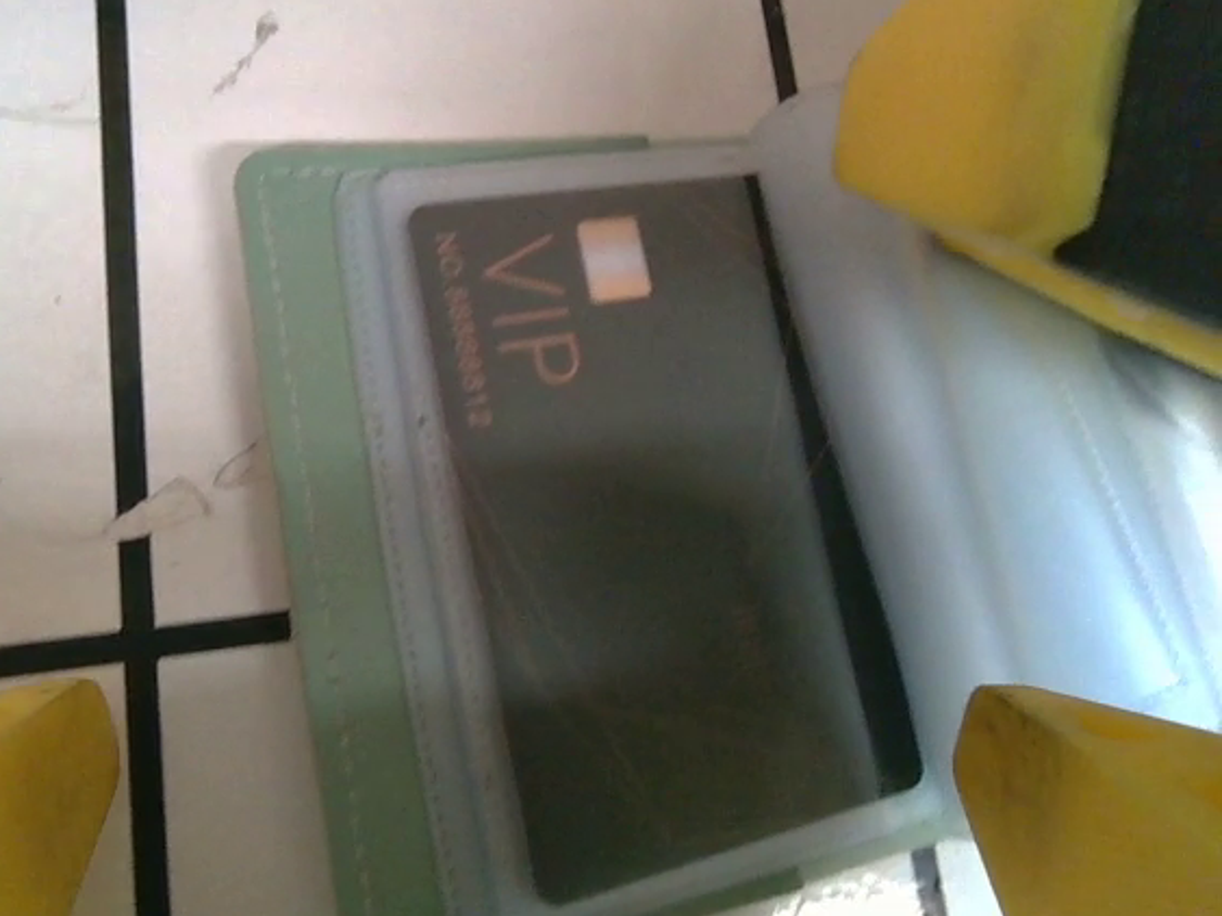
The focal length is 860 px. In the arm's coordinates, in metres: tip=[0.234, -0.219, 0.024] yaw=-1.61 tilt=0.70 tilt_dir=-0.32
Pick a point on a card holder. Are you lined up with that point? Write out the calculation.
Card holder: at (294, 539)
Going straight down, the gripper lands at: (520, 715)
Gap right in the image ≈ -0.027 m
Gap up in the image ≈ 0.020 m
Image right, in the arm's axes = (cos(yaw), sin(yaw)) = (cos(-1.61), sin(-1.61)) = (-0.039, -0.999)
Image up, in the arm's axes = (-sin(yaw), cos(yaw)) = (0.999, -0.039)
Move = gap right * image right + gap up * image up = -0.027 * (-0.039, -0.999) + 0.020 * (0.999, -0.039) = (0.021, 0.026) m
Goal = tip + move = (0.234, -0.219) + (0.021, 0.026) = (0.255, -0.193) m
Length of the move = sqrt(0.021^2 + 0.026^2) = 0.033 m
Lined up (within 0.02 m)? 0.033 >= 0.02, so no
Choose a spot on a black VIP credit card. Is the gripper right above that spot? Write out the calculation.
Black VIP credit card: at (658, 582)
Going straight down, the gripper lands at: (520, 715)
Gap right in the image ≈ 0.017 m
Gap up in the image ≈ 0.016 m
Image right, in the arm's axes = (cos(yaw), sin(yaw)) = (cos(-1.61), sin(-1.61)) = (-0.039, -0.999)
Image up, in the arm's axes = (-sin(yaw), cos(yaw)) = (0.999, -0.039)
Move = gap right * image right + gap up * image up = 0.017 * (-0.039, -0.999) + 0.016 * (0.999, -0.039) = (0.015, -0.018) m
Goal = tip + move = (0.234, -0.219) + (0.015, -0.018) = (0.249, -0.237) m
Length of the move = sqrt(0.015^2 + (-0.018)^2) = 0.023 m
Lined up (within 0.02 m)? 0.023 >= 0.02, so no
